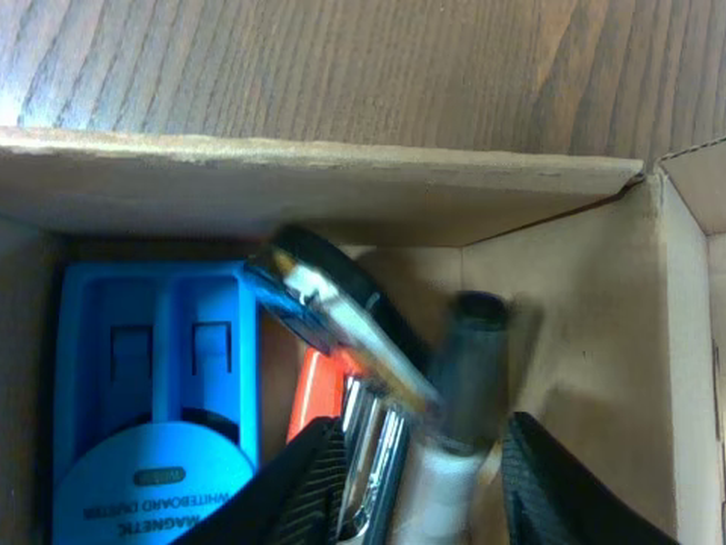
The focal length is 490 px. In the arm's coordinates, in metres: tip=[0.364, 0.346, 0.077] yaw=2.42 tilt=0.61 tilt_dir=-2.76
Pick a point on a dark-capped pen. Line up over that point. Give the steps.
Dark-capped pen: pixel (462, 371)
Going straight down, the gripper lands at: (359, 399)
Error right in the image ≈ 0.021 m
Error up in the image ≈ 0.011 m
Image right, in the arm's axes = (cos(yaw), sin(yaw)) = (cos(2.42), sin(2.42)) = (-0.751, 0.661)
Image up, in the arm's axes = (-sin(yaw), cos(yaw)) = (-0.661, -0.751)
Move = error right · image right + error up · image up = 0.021 · (-0.751, 0.661) + 0.011 · (-0.661, -0.751) = (-0.023, 0.006) m
New position = tip + move = (0.364, 0.346) + (-0.023, 0.006) = (0.341, 0.352) m
Distance to move = √((-0.023)² + 0.006²) = 0.024 m
Already lined up (within 0.02 m)? 0.024 ≥ 0.02, so no
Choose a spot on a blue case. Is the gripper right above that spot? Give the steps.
Blue case: pixel (153, 409)
Going straight down, the gripper lands at: (359, 399)
Error right in the image ≈ -0.059 m
Error up in the image ≈ 0.000 m
Image right, in the arm's axes = (cos(yaw), sin(yaw)) = (cos(2.42), sin(2.42)) = (-0.751, 0.661)
Image up, in the arm's axes = (-sin(yaw), cos(yaw)) = (-0.661, -0.751)
Move = error right · image right + error up · image up = -0.059 · (-0.751, 0.661) + 0.000 · (-0.661, -0.751) = (0.044, -0.039) m
New position = tip + move = (0.364, 0.346) + (0.044, -0.039) = (0.408, 0.307) m
Distance to move = √(0.044² + (-0.039)²) = 0.059 m
Lined up (within 0.02 m)? 0.059 ≥ 0.02, so no
